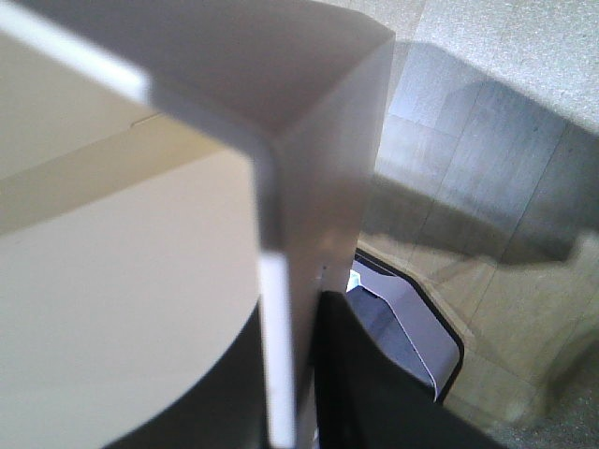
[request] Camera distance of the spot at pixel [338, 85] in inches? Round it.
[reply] 4
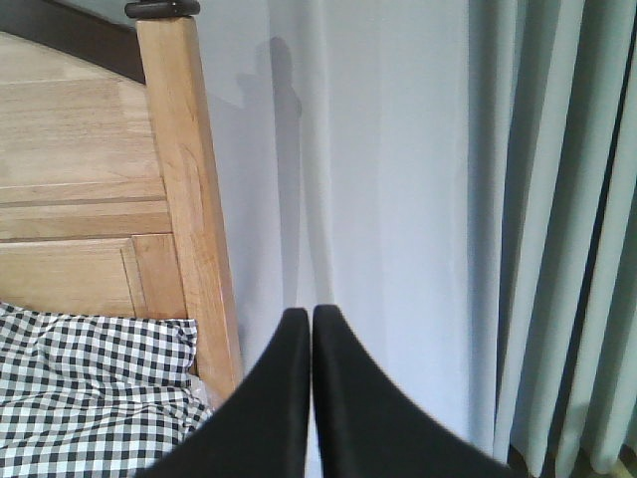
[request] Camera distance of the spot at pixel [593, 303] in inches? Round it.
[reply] 36
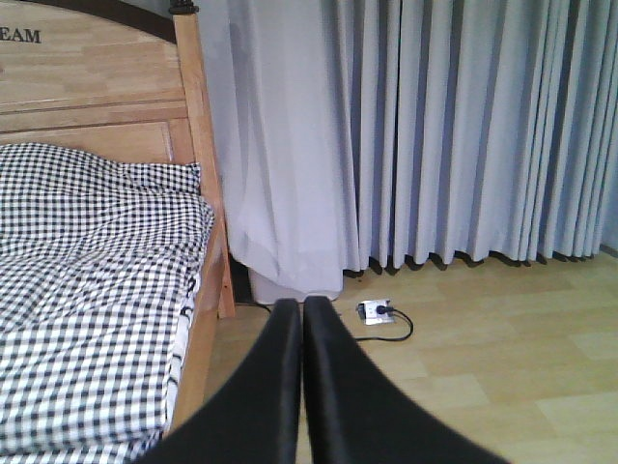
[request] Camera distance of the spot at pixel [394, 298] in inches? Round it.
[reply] 70
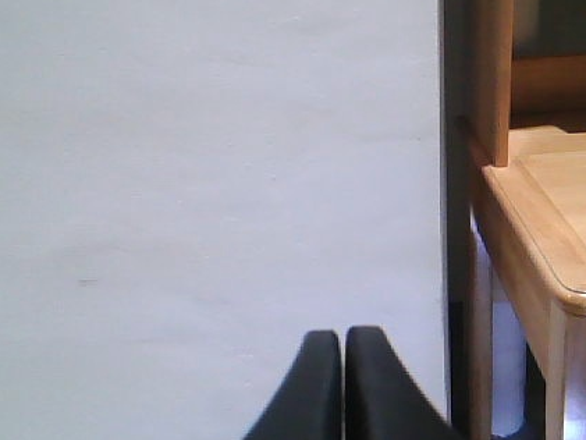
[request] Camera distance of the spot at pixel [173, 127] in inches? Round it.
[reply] 31
